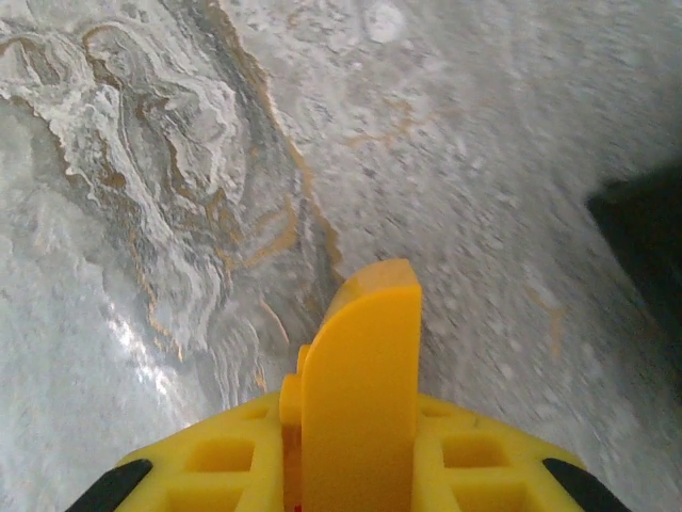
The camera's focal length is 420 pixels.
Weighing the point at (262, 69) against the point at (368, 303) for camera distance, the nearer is the point at (368, 303).
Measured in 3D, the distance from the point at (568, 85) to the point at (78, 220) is 13.8cm.
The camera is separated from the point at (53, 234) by 11.5cm.
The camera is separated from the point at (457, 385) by 11.5cm.
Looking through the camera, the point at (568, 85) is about 10.9cm away.
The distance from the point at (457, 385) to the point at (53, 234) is 12.0cm.
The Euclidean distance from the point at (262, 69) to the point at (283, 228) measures 4.3cm.
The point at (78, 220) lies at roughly 11.5cm from the camera.
